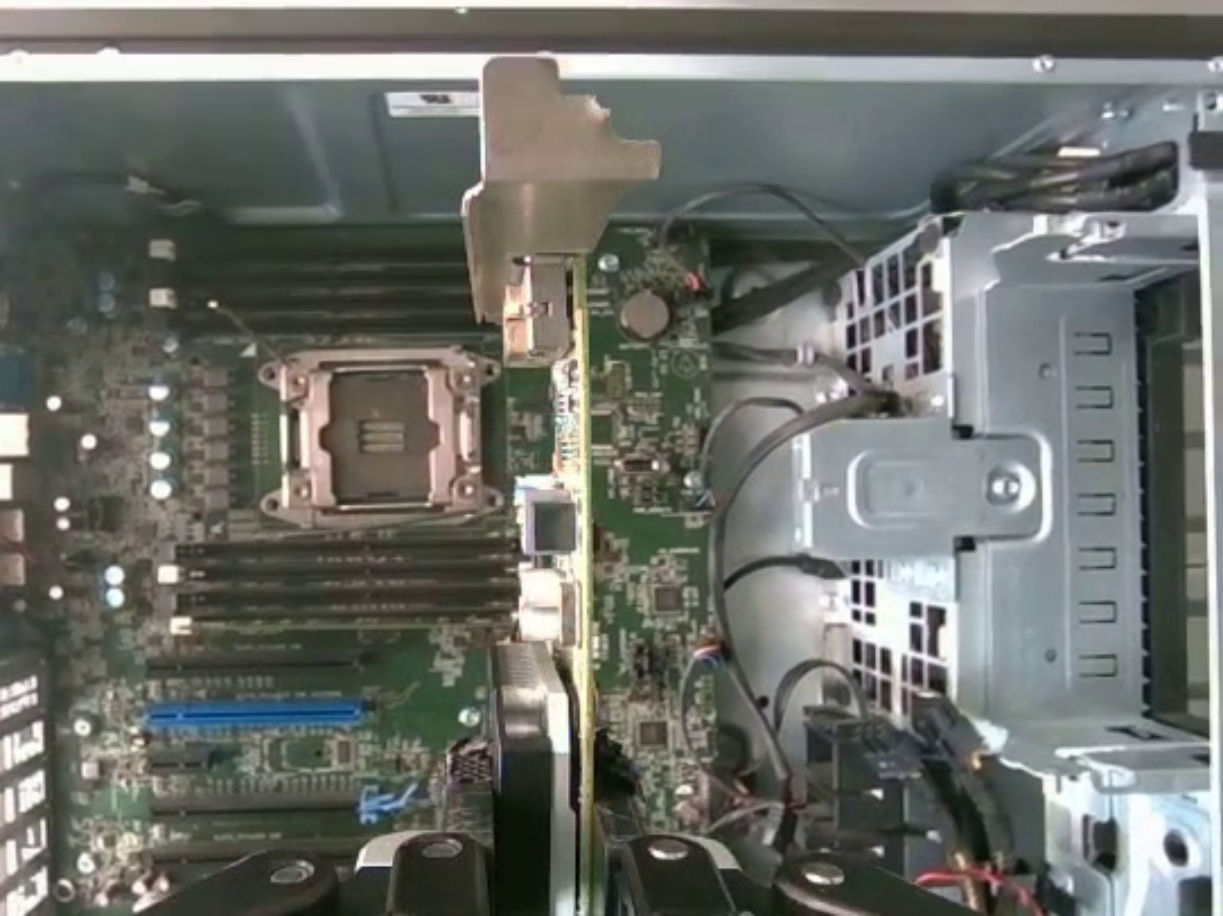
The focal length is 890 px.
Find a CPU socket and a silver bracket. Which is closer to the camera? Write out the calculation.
CPU socket: at (382, 420), depth ~ 37.8 cm
Silver bracket: at (890, 488), depth ~ 30.8 cm
Compare the depths: 30.8 < 37.8
Closer: silver bracket
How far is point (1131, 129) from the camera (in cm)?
28.4
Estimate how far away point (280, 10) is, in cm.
23.1
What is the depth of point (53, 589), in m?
0.364
